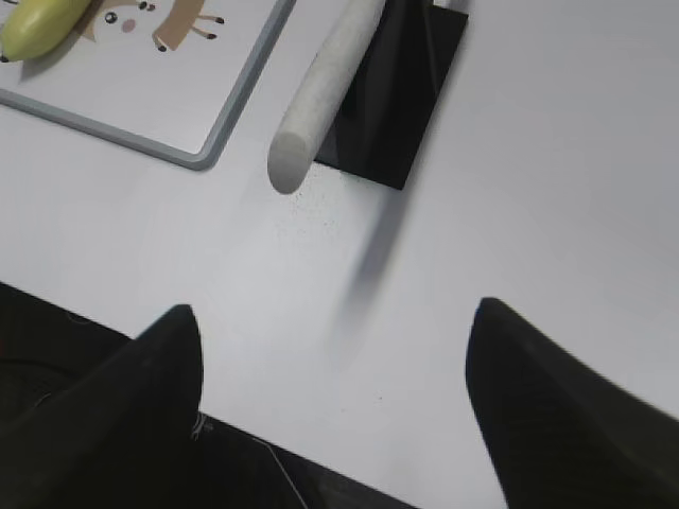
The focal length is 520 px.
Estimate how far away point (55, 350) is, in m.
0.382
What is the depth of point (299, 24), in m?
0.414
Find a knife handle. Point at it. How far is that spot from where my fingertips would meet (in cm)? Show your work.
Where the fingertips would meet: pixel (336, 344), depth: about 12.1 cm
Knife handle: pixel (318, 97), depth: about 22.1 cm
Forward = object depth - fingertip depth = 22.1 - 12.1 = 10.0 cm
Right of the fingertips: about -0.9 cm
Down from the fingertips: about -8.4 cm
Total distance = sqrt(forward^2 + right^2 + down^2) = sqrt(10.0^2 + (-0.9)^2 + (-8.4)^2) = 13.1 cm
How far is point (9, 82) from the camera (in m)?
0.403
